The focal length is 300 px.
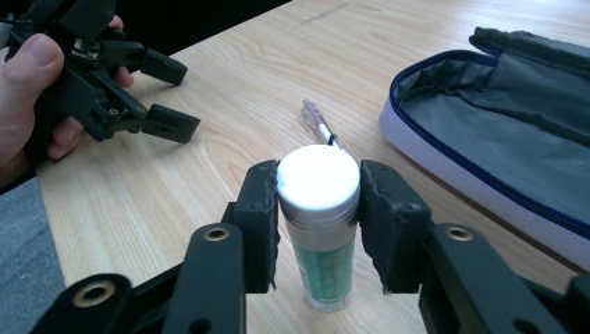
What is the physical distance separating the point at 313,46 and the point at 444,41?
0.137 meters

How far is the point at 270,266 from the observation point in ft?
0.251

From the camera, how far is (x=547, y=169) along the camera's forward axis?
18.5 cm

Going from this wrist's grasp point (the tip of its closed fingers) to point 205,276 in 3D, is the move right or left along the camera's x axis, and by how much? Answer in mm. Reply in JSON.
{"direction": "left", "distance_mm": 26}

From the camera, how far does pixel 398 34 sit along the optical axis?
1.092 feet

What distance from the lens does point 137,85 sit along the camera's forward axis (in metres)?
0.330

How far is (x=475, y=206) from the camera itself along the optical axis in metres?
0.182

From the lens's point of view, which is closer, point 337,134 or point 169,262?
point 169,262

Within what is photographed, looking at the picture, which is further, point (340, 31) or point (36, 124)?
point (340, 31)

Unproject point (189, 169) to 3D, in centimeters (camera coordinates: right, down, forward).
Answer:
(-8.1, 0.2, 23.4)

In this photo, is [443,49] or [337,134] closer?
[337,134]

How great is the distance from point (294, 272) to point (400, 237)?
110 millimetres

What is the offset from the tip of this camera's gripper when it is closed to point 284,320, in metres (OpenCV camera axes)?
(-0.014, 0.072, 0.041)

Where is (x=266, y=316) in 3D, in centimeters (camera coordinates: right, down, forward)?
(-1.4, 7.8, 15.6)

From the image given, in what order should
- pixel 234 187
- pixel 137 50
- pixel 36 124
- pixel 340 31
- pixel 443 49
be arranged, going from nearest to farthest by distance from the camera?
1. pixel 234 187
2. pixel 36 124
3. pixel 137 50
4. pixel 443 49
5. pixel 340 31

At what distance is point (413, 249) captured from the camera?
0.242 feet

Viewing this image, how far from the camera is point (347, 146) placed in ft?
0.748

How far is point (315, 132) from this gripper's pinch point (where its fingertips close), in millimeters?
134

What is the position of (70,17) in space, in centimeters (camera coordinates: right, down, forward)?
(-14.5, -9.7, 19.4)

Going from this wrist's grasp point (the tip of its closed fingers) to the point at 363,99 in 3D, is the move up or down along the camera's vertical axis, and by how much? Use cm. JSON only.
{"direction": "up", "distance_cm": 6.5}

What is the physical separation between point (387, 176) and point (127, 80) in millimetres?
268

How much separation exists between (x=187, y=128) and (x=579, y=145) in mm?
274

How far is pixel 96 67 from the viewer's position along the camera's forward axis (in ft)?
0.712

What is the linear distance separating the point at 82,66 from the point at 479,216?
27.8 centimetres

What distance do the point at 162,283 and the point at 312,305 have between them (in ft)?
0.358

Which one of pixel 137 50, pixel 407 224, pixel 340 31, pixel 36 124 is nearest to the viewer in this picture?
pixel 407 224

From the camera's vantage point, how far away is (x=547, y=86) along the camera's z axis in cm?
20.3
